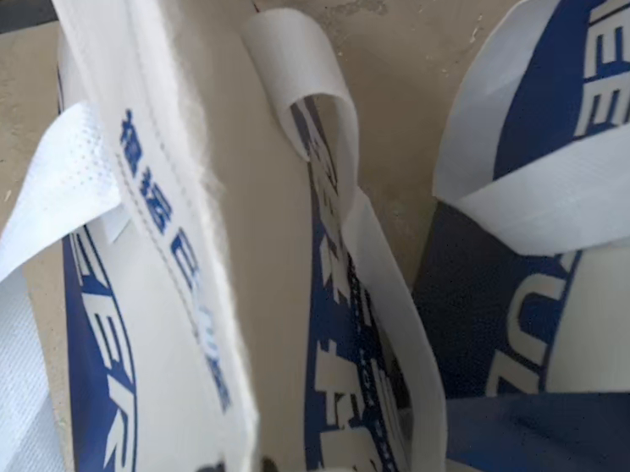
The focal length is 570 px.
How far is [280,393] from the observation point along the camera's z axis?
0.334 ft

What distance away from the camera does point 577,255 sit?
18.7cm

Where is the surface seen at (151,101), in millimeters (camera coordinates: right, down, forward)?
(-32, -25, 106)

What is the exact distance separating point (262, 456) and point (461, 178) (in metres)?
0.21

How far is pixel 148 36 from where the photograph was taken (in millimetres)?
106

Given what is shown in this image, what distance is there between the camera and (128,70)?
0.357 ft

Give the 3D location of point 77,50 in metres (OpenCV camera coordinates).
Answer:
(-0.053, -0.039, 0.117)

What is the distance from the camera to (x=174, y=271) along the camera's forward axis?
0.10 metres

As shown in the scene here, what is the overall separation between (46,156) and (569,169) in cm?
14.2

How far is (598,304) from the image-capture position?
6.79 inches

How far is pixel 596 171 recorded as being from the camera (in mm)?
161

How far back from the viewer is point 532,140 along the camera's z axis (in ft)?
0.84

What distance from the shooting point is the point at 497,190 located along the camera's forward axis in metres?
0.19

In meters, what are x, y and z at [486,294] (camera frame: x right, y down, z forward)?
(0.063, 0.019, 0.233)
